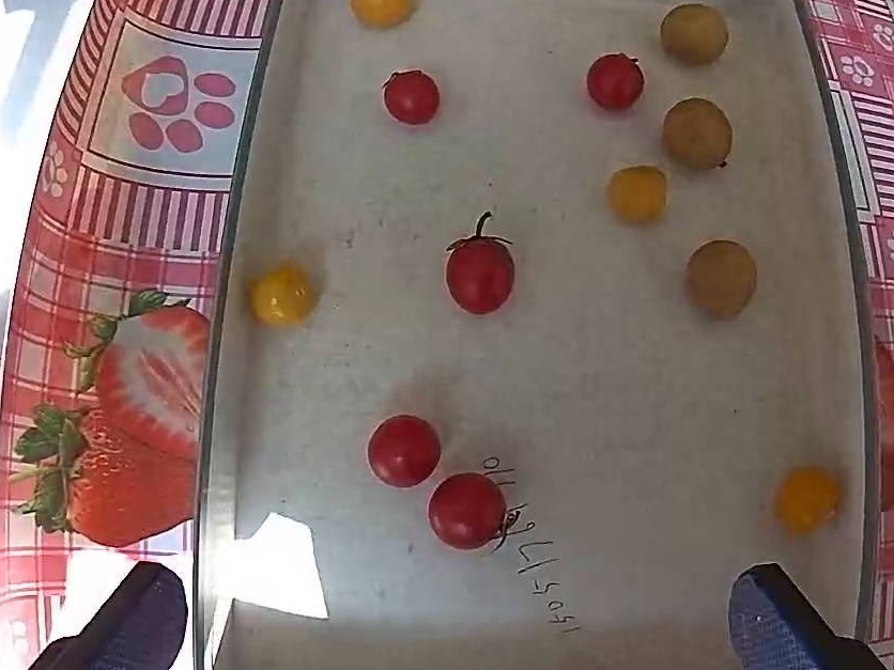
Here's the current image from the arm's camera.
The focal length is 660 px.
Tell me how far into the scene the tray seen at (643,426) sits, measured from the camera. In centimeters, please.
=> The depth is 21 centimeters.
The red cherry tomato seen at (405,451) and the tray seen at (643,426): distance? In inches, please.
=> About 3 inches.
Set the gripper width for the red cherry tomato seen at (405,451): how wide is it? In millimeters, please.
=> Around 21 millimeters across.
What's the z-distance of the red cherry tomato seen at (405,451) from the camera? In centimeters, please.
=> Its depth is about 19 centimeters.
